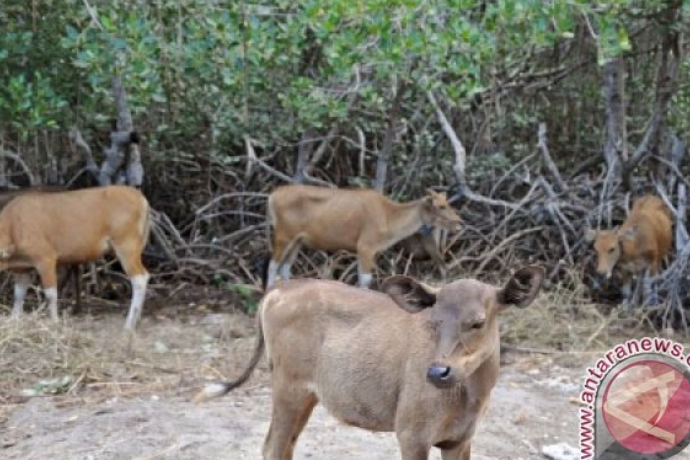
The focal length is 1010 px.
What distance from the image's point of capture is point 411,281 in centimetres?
424

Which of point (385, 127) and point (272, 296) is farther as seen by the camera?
point (385, 127)

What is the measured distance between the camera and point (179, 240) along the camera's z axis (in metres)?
11.0

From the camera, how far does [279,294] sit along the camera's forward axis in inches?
192

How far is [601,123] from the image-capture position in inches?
481

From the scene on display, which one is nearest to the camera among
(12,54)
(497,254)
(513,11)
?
(513,11)

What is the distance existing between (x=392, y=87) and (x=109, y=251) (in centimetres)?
310

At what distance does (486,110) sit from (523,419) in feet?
19.1

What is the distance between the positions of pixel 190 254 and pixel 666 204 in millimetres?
5052

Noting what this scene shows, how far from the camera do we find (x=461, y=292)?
404cm

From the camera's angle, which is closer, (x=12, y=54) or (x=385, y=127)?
(x=12, y=54)

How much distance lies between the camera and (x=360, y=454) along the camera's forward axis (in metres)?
5.60

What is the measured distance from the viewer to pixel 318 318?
468 cm

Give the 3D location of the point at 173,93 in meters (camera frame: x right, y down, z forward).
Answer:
(-1.61, -1.28, 9.53)

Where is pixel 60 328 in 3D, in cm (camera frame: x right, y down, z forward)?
(-226, 78, 807)

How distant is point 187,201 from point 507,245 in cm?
371

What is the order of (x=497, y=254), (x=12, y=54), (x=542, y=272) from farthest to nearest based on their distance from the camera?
(x=497, y=254) > (x=12, y=54) > (x=542, y=272)

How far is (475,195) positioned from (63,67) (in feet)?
14.5

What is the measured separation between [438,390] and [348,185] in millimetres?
7841

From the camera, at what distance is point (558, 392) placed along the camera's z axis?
23.3 feet

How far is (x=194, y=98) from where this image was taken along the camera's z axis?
9.69 metres

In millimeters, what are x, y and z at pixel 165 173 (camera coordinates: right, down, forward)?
(-2029, -635, 11445)

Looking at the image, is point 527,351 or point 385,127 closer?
point 527,351
